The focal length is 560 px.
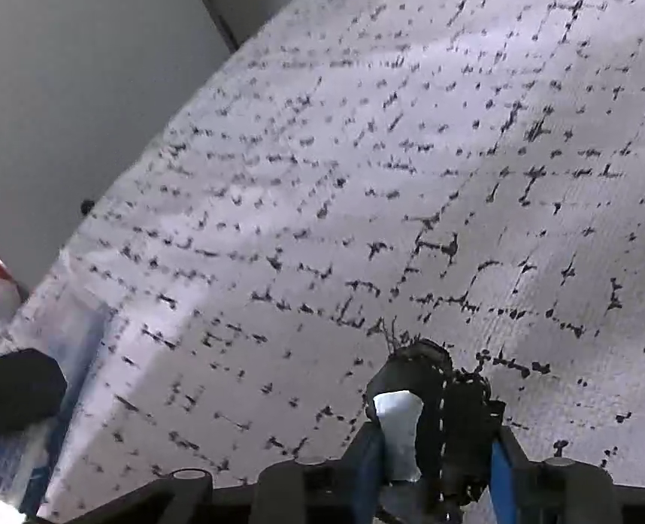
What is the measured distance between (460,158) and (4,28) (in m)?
1.27

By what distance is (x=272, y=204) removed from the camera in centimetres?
35.0

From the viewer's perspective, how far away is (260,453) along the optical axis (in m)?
0.23

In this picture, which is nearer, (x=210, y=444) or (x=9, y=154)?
(x=210, y=444)

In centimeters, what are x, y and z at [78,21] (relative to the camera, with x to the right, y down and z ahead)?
(-64.6, -60.6, 124.4)

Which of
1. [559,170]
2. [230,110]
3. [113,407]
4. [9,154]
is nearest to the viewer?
[559,170]

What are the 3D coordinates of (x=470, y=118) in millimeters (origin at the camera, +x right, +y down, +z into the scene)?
(86, -87, 320)

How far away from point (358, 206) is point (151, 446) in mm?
170

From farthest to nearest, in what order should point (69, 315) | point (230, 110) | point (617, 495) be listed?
1. point (230, 110)
2. point (69, 315)
3. point (617, 495)

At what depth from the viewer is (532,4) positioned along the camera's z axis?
37.8 centimetres

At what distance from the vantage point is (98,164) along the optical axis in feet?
4.54

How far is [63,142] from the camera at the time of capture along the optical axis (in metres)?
1.29

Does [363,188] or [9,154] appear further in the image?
[9,154]

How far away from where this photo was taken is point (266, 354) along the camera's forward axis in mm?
271

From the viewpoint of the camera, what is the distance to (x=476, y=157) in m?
0.29

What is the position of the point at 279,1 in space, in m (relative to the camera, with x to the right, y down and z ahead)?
(-0.140, -0.687, 1.383)

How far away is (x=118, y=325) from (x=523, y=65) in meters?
0.31

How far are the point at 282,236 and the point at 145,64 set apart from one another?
1.32 metres

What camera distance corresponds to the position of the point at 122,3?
4.343 ft

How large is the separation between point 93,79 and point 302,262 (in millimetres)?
1278

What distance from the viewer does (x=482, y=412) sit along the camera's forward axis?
0.12 m

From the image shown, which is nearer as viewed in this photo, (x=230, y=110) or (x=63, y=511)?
(x=63, y=511)

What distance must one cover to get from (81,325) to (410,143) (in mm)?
254
